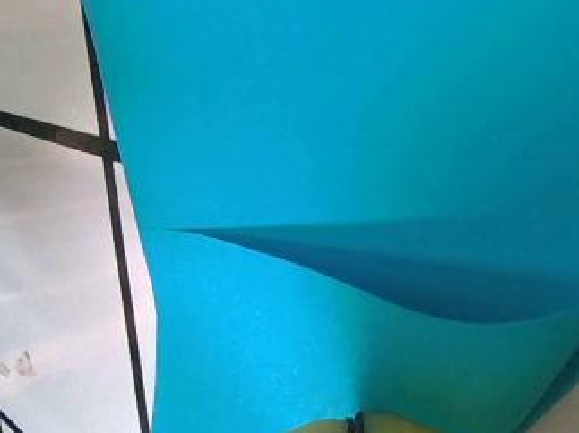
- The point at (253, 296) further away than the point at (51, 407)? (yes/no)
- No.
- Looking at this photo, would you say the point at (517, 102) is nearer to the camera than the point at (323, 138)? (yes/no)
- Yes.
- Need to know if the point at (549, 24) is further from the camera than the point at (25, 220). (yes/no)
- No.
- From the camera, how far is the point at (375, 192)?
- 8.4 centimetres.
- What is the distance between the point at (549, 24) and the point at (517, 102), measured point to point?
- 0.8 centimetres.
